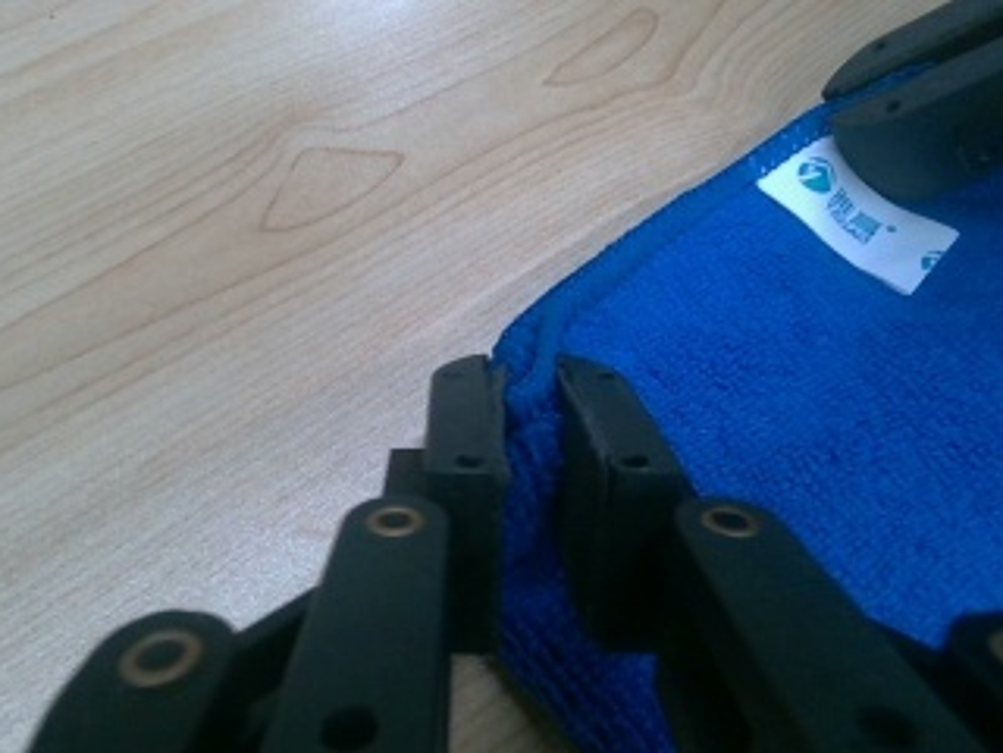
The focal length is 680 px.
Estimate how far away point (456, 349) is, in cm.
12.1
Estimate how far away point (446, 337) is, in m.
0.121
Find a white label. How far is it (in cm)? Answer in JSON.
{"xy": [891, 243], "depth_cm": 12.0}
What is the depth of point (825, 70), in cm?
15.7
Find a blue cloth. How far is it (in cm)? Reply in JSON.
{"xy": [901, 415], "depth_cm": 10.2}
